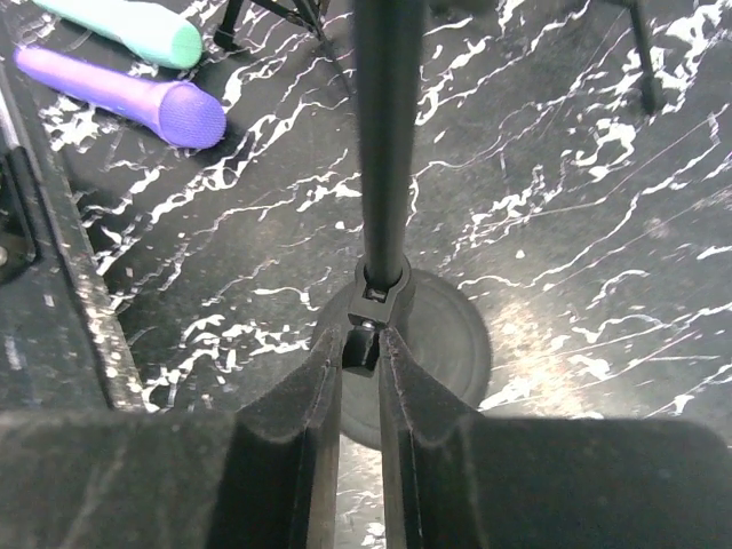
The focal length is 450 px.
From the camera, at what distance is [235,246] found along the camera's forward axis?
13.61 inches

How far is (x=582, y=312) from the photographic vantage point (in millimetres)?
277

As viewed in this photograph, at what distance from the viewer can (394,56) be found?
65 millimetres

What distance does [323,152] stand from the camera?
13.47 inches

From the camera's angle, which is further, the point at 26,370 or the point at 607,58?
the point at 26,370

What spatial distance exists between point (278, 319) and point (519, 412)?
0.571ft

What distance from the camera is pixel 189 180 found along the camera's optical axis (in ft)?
1.208

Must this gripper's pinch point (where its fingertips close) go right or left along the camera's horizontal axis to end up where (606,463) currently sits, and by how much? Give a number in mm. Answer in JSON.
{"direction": "right", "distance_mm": 18}

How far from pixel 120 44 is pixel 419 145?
1.022ft

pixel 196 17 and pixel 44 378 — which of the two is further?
pixel 196 17

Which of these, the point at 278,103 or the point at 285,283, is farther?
the point at 278,103

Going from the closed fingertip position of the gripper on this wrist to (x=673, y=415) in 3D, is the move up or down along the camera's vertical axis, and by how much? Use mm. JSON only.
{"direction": "down", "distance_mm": 59}

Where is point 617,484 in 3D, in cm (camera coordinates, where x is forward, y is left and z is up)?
(3.0, -1.7, -1.4)

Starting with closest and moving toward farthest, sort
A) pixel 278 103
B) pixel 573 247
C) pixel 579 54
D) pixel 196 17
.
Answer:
pixel 573 247 < pixel 579 54 < pixel 278 103 < pixel 196 17

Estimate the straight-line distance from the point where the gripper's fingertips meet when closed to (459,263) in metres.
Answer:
0.167

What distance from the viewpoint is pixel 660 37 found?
29.7 centimetres

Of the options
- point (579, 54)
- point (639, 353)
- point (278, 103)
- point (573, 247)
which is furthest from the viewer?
point (278, 103)

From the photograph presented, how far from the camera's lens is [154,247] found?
1.194ft

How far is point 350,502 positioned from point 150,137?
336 mm

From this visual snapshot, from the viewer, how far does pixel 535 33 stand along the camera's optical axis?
0.319m

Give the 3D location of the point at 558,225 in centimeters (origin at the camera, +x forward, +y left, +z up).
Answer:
(29.0, -12.5, 3.5)

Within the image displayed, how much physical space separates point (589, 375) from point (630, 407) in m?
0.028

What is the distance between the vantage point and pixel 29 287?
0.392 meters

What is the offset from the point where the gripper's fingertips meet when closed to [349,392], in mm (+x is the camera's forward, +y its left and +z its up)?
(152, 10, -57)

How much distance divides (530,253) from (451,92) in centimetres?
13.2

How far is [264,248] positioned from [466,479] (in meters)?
0.315

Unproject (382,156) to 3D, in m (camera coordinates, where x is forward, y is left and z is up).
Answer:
(0.085, -0.003, 0.023)
